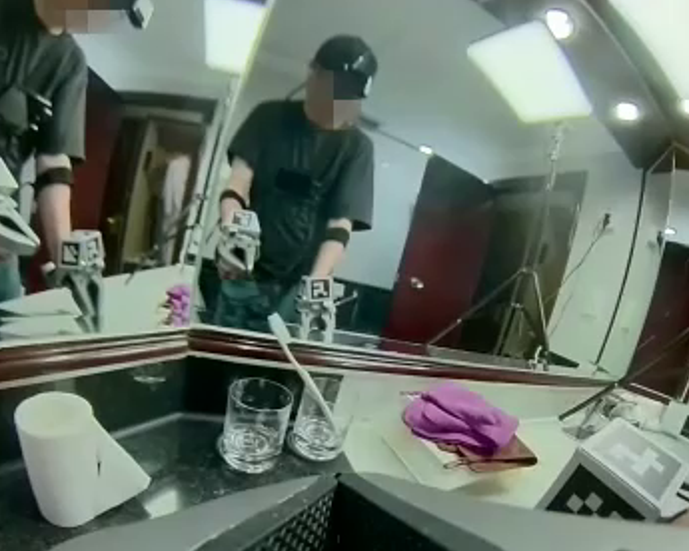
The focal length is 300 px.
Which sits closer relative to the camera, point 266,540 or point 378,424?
point 266,540

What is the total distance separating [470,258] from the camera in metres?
2.19

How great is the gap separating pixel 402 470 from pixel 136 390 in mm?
374

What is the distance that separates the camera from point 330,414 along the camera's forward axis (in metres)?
0.36

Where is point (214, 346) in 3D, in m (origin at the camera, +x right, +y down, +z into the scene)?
(-0.174, 0.092, 0.374)

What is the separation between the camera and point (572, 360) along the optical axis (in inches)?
52.80

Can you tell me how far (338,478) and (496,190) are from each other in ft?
8.72

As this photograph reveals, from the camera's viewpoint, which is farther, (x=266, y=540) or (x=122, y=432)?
(x=122, y=432)

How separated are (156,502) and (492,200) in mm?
2549

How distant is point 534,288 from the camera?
964 mm

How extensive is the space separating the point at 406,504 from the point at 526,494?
47.5cm

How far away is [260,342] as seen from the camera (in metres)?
0.40

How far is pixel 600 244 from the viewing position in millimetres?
1374

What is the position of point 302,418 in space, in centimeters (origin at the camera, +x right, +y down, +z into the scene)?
(-5.6, 18.8, 36.6)

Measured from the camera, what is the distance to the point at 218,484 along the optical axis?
264 millimetres

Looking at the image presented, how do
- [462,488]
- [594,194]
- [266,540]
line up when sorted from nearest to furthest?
[266,540], [462,488], [594,194]

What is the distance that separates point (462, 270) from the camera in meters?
2.18

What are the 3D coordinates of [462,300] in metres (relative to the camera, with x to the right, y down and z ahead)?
(0.900, 0.177, 2.212)

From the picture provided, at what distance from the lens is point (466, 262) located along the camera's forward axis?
85.92 inches

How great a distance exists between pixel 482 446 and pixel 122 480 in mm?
435

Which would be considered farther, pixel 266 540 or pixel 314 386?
pixel 314 386

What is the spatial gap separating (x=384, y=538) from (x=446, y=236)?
7.119ft

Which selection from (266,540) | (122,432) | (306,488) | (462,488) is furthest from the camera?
(462,488)
